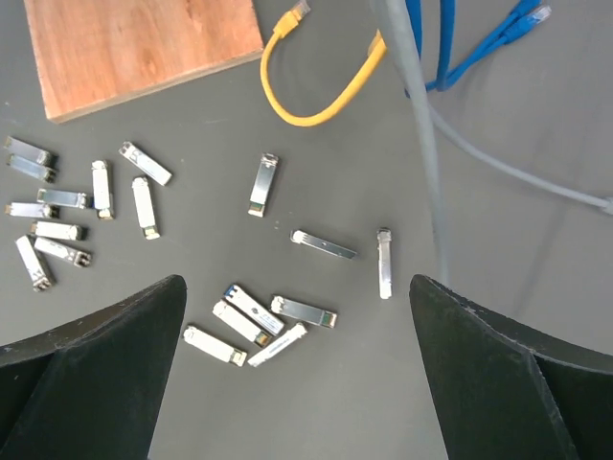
[request] How far from the camera would you say the spot at <395, 350> is?
[reply] 31.8cm.
[request] Can you tell how far the spot at <306, 398> is from the camera?
[reply] Approximately 32.2cm.
[request] Let me know the depth of the spot at <110, 287>.
[reply] I'd estimate 34.9cm.
[request] Estimate how far from the lens the spot at <377, 200> is.
[reply] 33.1cm.
[request] I'd like the distance from the camera to the spot at <340, 346>.
[reply] Approximately 32.3cm.
[request] What's the depth of the spot at <368, 401> in this frame?
[reply] Somewhere near 31.7cm.
[request] What is the depth value of the spot at <477, 56>?
[reply] 31.0cm or so.
